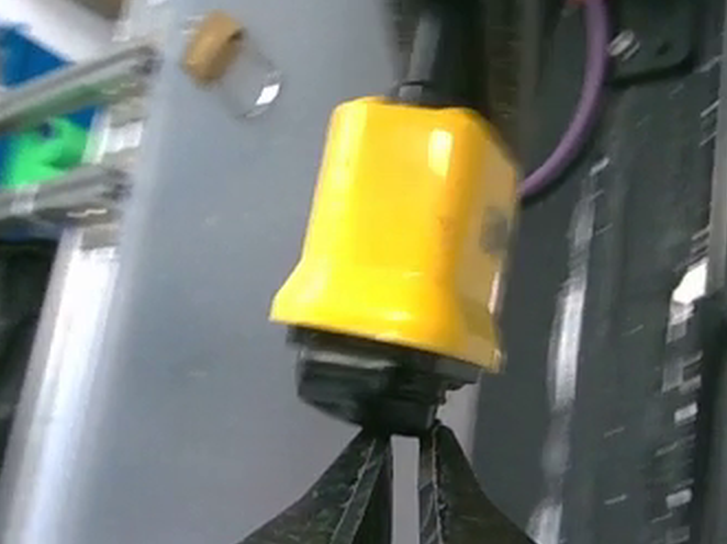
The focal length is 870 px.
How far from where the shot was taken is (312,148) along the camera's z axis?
60.7 centimetres

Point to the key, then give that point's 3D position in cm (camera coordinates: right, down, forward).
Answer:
[387,391], at (0.3, 1.6, 11.5)

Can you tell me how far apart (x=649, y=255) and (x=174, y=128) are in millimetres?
452

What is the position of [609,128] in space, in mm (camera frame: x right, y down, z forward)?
(128, -75, 447)

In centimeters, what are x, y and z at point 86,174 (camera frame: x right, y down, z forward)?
(-23.4, -8.2, 76.5)

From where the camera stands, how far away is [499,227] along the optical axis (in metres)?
0.126

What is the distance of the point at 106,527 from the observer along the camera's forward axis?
24.55 inches

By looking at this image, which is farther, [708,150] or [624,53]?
[624,53]

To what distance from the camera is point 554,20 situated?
5.73 inches

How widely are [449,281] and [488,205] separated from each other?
0.55 inches

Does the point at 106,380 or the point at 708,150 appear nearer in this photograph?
the point at 708,150

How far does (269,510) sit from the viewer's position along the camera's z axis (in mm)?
520

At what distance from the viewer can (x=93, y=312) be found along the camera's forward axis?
73.1 centimetres

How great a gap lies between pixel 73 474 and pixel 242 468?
19.4 centimetres

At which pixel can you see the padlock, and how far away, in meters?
(403, 233), 0.116 meters

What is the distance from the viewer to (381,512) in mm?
108

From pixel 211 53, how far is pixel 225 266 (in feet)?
0.601

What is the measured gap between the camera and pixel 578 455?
39.7cm

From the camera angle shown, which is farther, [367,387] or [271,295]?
[271,295]
